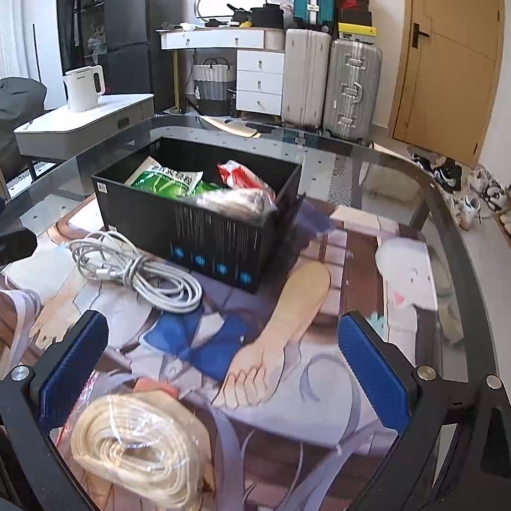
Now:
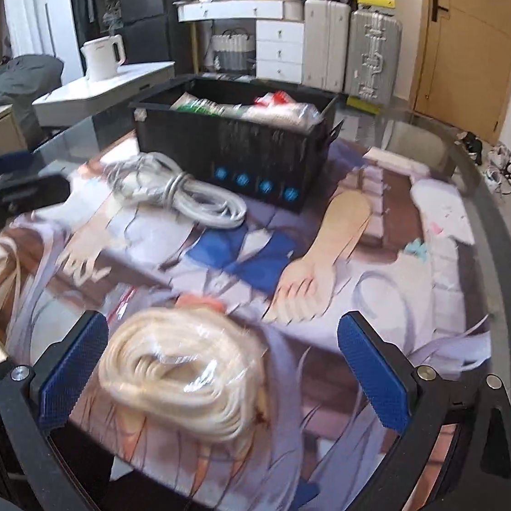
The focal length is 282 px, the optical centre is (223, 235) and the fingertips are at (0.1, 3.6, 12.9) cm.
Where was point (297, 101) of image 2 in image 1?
[257, 175]
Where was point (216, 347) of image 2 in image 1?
[166, 435]
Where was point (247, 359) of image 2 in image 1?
[193, 446]
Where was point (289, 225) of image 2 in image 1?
[244, 307]
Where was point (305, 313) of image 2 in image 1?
[252, 399]
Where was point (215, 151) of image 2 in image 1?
[172, 233]
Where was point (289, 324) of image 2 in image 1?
[236, 409]
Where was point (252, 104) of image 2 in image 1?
[214, 173]
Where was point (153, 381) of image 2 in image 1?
[115, 458]
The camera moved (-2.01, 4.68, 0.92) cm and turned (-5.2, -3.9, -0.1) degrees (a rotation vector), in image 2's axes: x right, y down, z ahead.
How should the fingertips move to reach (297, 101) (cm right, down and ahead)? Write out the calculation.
Match in image 1: (257, 175)
Lens distortion: too large to triangulate
Depth ≈ 27.0 cm
Right of the camera ≈ 7.9 cm
Down from the camera ≈ -14.4 cm
Offset = (right, down, depth) − fingertips = (7.9, -14.4, 27.0) − (0.1, 3.6, 12.9) = (7.8, -18.0, 14.1) cm
Would closing now pinch that exact spot? no
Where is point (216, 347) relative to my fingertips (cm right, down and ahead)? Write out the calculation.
Match in image 1: (166, 435)
Lens distortion: too large to triangulate
Depth ≈ 12.9 cm
Right of the camera ≈ -0.4 cm
Down from the camera ≈ 5.4 cm
Offset = (right, down, depth) − fingertips = (-0.4, 5.4, 12.9) − (0.1, 3.6, 12.9) = (-0.5, 1.8, 0.0) cm
Would closing now pinch that exact spot? maybe
